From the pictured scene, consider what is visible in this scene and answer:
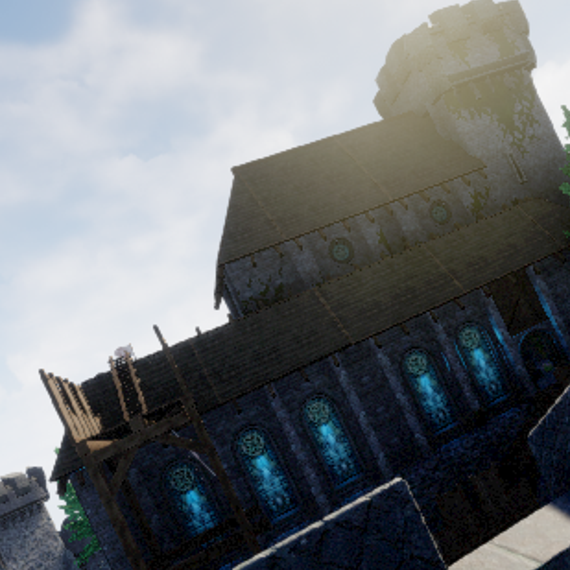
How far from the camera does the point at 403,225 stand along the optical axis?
30.6 m

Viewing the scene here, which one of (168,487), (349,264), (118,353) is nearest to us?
(168,487)

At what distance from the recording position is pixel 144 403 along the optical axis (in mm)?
22855

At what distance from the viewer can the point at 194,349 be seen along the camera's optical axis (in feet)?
86.1

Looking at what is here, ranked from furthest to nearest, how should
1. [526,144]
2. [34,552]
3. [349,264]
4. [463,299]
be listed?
[34,552], [526,144], [349,264], [463,299]

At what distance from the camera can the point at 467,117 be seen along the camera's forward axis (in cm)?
3293

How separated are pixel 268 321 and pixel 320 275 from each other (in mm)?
4158

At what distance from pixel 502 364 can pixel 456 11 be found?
19953mm

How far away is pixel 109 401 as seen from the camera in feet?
82.0

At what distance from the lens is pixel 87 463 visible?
16979 mm

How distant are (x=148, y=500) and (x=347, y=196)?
1732cm

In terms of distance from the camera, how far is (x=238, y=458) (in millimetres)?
24196

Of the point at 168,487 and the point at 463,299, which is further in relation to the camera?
the point at 463,299

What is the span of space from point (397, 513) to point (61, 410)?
14.8m

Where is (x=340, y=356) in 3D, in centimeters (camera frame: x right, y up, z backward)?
(251, -319, -2570)

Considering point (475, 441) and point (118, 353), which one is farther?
point (118, 353)

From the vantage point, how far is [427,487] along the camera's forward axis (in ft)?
78.9

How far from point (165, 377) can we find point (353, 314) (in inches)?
330

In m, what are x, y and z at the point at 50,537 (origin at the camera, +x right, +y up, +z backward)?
(-21.13, -23.54, -57.32)

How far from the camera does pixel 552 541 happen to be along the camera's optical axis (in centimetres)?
407

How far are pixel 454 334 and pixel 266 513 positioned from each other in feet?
37.6

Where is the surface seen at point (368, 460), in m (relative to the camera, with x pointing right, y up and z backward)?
(3.61, -7.59, -24.71)
